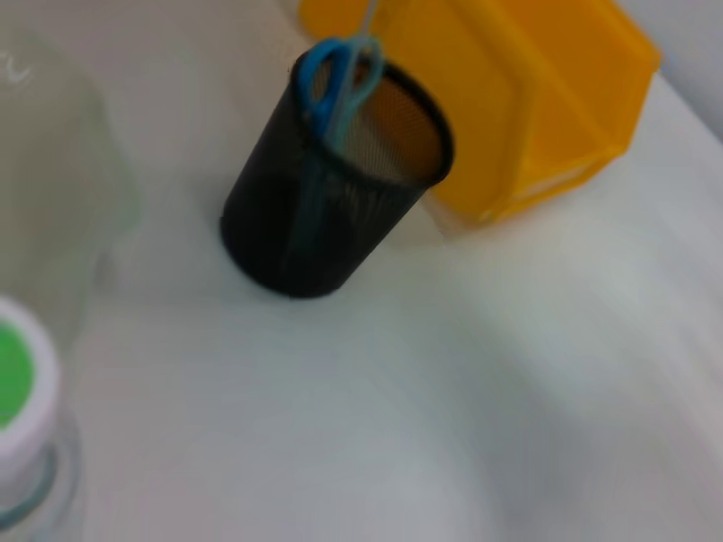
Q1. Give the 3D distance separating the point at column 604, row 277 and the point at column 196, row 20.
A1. 32.2cm.

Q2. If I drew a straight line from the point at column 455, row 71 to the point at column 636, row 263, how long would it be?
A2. 21.7cm.

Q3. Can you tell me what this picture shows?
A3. It is a slightly blurry view of a mesh cup holding scissors, next to a yellow-orange angular object, with a pale translucent item and a clear container with a green-and-white top at the left.

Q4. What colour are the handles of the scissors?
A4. The scissors' handles are blue.

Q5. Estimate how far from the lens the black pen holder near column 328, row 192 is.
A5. 29.4cm.

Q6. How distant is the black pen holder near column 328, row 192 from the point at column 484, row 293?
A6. 16.4cm.

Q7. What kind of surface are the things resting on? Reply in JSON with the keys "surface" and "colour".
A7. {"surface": "smooth, flat surface", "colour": "white"}

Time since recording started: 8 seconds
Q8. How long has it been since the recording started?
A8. It has been 8 seconds since the recording started.

